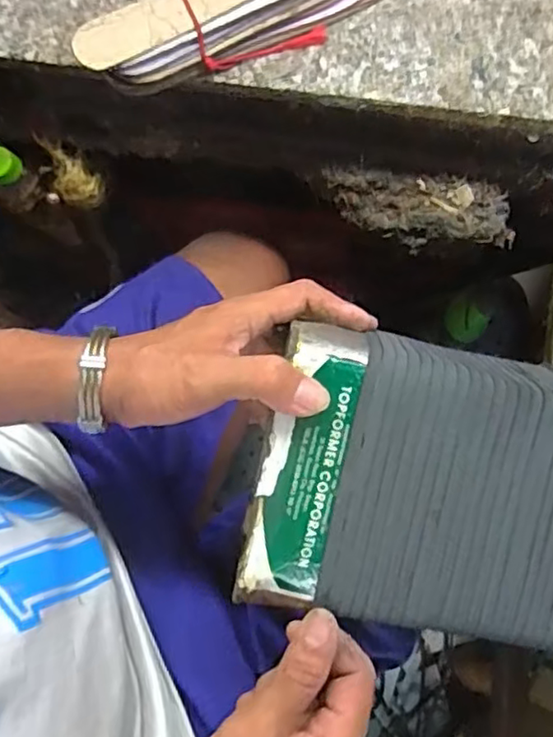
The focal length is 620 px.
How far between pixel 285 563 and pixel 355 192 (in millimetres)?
305

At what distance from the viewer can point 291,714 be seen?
336 mm

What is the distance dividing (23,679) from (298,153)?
1.284ft

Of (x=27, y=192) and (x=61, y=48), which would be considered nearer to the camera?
(x=61, y=48)

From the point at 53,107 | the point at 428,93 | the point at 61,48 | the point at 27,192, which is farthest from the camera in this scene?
the point at 27,192

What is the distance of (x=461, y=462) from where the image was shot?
34.0cm

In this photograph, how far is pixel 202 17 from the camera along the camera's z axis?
428 millimetres

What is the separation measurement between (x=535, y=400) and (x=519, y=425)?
16mm

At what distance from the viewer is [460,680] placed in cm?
89.9

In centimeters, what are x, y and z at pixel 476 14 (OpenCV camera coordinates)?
(15.2, -26.9, 42.2)

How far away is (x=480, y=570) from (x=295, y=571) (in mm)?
103

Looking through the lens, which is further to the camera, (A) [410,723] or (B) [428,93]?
(A) [410,723]

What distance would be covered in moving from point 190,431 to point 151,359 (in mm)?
314

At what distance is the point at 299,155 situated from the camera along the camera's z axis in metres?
0.508

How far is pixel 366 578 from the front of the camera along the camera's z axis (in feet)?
1.169

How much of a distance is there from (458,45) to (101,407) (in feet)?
1.150

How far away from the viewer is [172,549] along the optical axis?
482mm

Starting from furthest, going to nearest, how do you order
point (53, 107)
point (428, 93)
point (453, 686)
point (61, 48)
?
point (453, 686), point (53, 107), point (61, 48), point (428, 93)

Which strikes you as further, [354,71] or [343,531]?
[354,71]

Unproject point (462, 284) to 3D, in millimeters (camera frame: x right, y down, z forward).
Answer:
(281, -128, 891)

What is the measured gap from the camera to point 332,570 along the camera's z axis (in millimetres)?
356

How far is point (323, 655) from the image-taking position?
0.353 metres

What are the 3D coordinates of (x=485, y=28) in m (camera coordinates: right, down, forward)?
(0.158, -0.257, 0.419)
